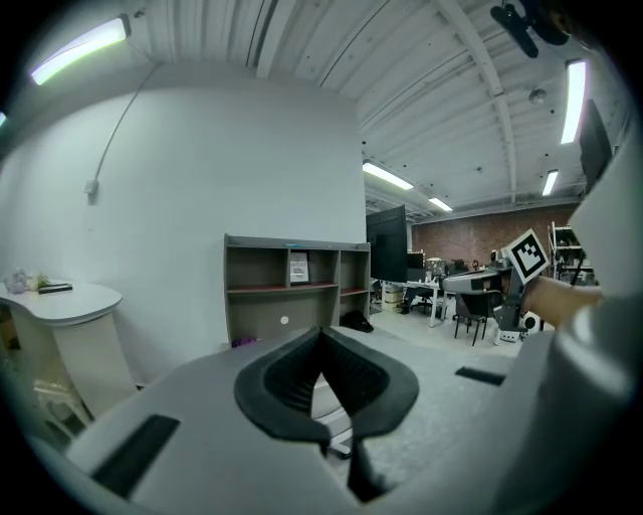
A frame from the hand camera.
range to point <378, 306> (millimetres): 3513
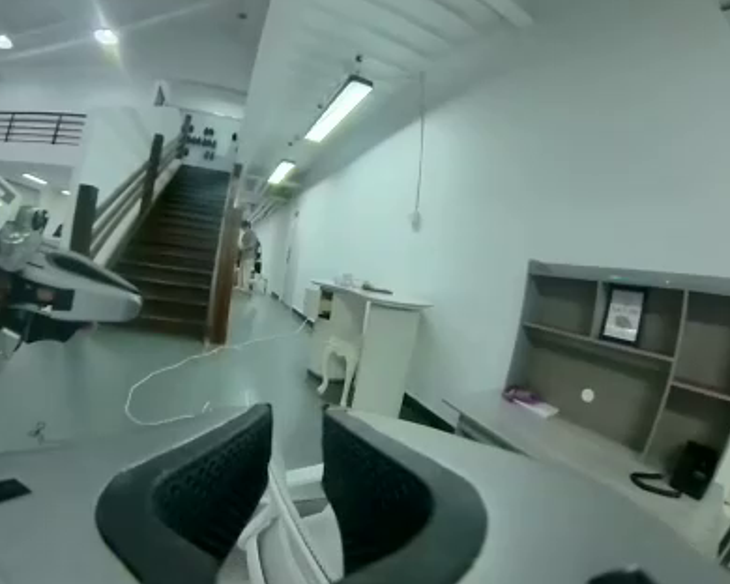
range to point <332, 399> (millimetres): 1859
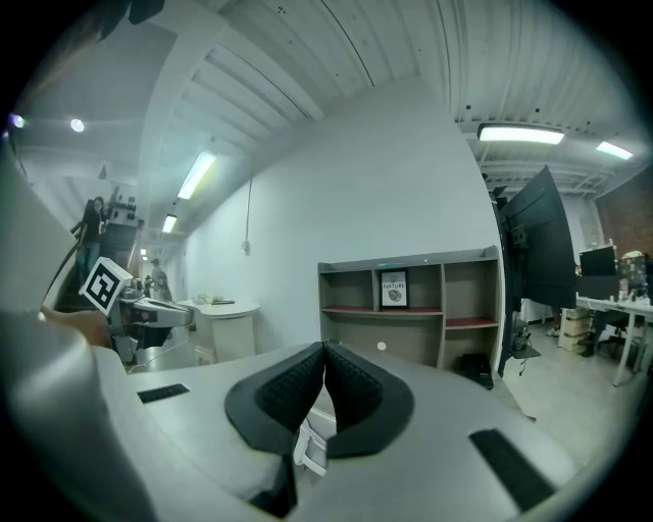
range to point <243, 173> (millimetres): 1786
